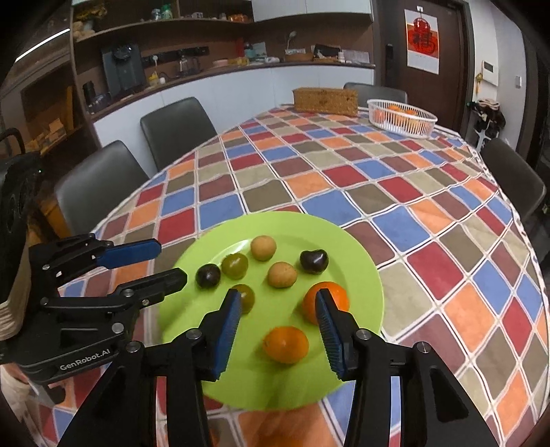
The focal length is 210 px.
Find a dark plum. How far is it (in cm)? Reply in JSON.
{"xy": [208, 276], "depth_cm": 19.9}
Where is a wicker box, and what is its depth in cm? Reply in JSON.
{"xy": [325, 100], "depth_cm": 67.5}
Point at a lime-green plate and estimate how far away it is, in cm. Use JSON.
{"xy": [364, 261], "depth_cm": 20.2}
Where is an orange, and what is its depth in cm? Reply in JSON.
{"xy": [285, 344], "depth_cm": 14.0}
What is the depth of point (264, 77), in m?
1.42
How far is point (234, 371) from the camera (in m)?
0.15
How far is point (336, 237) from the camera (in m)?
0.23
